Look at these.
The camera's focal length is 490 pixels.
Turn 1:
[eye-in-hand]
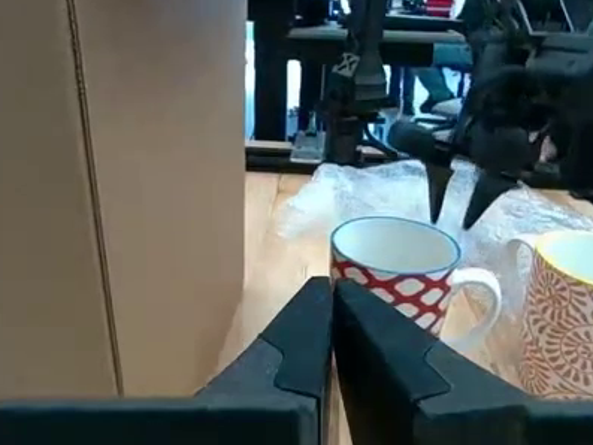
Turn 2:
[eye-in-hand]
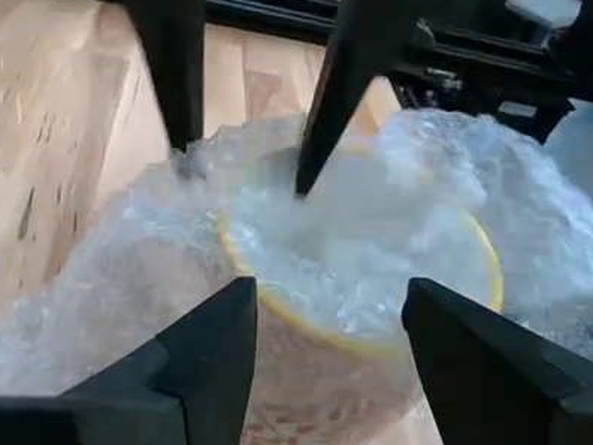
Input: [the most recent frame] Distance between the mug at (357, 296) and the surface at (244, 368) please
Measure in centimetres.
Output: 4.7cm.
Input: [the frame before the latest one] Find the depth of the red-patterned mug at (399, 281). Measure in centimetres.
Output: 29.0cm.
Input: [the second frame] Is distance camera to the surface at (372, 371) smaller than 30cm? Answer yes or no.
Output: Yes.
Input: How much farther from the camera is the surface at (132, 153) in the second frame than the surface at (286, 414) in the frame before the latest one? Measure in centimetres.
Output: 26.3cm.
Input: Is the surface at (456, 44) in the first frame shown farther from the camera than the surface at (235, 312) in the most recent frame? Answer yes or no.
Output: Yes.
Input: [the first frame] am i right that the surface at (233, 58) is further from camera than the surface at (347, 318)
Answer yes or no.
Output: Yes.
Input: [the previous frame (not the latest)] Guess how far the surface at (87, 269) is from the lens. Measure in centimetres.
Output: 16.0cm.
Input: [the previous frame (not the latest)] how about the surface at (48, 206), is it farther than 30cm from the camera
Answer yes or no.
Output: No.
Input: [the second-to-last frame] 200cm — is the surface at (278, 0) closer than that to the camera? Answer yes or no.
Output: Yes.
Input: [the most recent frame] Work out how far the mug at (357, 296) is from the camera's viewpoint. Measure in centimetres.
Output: 12.8cm.
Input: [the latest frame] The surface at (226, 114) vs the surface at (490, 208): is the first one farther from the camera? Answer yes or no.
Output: Yes.
